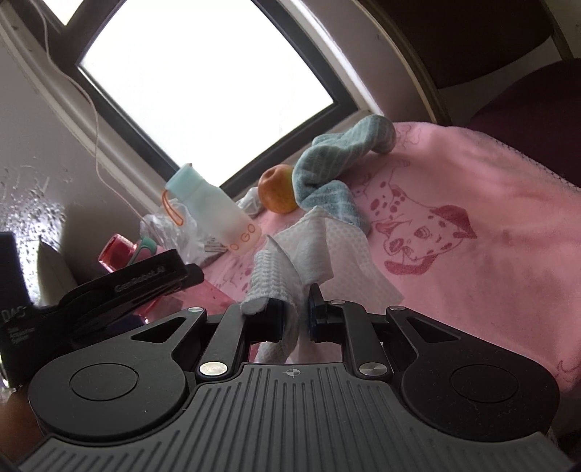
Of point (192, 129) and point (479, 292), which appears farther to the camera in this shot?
point (192, 129)

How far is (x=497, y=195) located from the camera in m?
0.185

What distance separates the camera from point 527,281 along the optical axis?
0.421ft

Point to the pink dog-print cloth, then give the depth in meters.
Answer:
(472,203), 0.203 meters

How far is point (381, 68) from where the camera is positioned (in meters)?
0.366

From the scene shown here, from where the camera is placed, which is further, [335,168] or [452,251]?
[335,168]

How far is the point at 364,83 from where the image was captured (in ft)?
1.277

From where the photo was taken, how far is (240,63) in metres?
0.494

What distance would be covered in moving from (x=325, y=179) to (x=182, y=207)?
0.220 meters

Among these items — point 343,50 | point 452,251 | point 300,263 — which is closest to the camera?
point 300,263

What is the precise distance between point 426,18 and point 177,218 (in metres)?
0.463

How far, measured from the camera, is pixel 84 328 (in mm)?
122

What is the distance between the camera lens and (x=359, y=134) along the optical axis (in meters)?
0.335

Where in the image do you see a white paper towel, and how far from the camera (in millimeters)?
(320,254), 120 millimeters

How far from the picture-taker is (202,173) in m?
0.656

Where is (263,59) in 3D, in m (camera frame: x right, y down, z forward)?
(-0.071, -0.371, 0.489)

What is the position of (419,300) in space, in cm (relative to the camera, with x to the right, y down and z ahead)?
(9.1, 4.9, 18.0)

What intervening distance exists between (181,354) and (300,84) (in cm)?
58.0

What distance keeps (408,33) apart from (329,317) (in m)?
0.355
